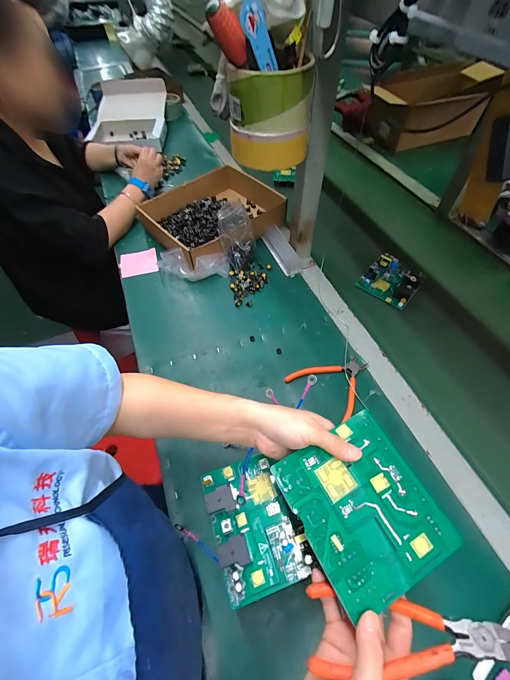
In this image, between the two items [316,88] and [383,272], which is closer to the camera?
[316,88]

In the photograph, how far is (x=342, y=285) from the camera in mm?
667

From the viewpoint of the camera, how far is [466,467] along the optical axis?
44.8 cm

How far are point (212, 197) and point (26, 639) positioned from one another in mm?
862

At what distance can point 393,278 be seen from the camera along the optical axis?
668mm

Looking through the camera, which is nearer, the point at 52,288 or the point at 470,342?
the point at 470,342

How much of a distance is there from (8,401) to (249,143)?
44.6 centimetres

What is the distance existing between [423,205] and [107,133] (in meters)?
1.05

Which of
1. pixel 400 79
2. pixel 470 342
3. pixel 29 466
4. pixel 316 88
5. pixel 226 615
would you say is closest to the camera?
pixel 29 466

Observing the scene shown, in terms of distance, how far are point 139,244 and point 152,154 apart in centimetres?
23.7

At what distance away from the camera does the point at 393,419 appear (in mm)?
489

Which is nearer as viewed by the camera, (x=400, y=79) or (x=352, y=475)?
(x=352, y=475)

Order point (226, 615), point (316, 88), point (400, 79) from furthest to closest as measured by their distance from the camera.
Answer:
point (400, 79) > point (316, 88) > point (226, 615)

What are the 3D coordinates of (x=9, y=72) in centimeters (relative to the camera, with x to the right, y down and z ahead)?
(-57.7, -62.9, 69.9)

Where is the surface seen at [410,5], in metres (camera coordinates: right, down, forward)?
(0.124, -0.266, 0.237)

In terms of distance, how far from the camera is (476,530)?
40.3cm

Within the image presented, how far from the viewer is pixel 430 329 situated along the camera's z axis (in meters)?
0.60

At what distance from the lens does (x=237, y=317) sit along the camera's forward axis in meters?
0.62

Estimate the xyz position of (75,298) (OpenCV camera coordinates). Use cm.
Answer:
(-53.7, -12.5, 88.8)

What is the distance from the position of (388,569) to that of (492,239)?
2.666 ft

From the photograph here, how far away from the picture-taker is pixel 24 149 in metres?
0.64

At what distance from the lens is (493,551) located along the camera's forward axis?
1.285 feet

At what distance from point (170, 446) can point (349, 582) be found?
1.064 feet
